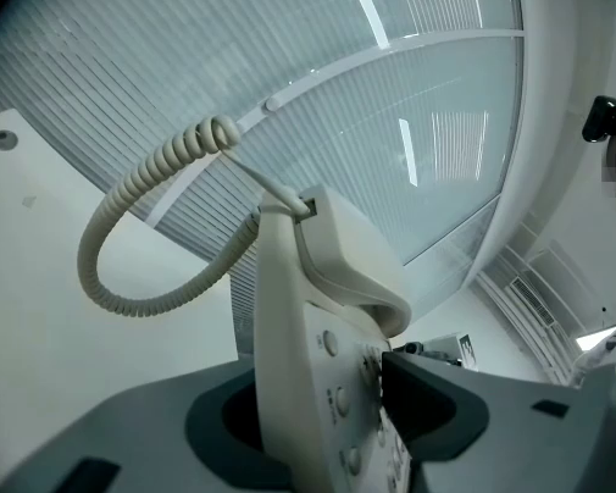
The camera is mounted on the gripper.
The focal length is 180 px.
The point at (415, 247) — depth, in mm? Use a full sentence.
Measured from the camera, the point at (415, 247) is 960 millimetres away.

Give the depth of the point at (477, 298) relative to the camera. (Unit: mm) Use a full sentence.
The point at (477, 298) is at a depth of 2277 millimetres.

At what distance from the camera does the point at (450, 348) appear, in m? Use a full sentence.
The estimated depth of the point at (450, 348) from the camera is 0.162 metres.

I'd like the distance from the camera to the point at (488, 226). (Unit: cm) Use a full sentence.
The depth of the point at (488, 226) is 116.3 centimetres.

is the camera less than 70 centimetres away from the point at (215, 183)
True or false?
true

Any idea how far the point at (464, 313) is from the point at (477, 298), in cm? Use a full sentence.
Taking depth into account, the point at (464, 313) and the point at (477, 298) are 40.4 centimetres apart.

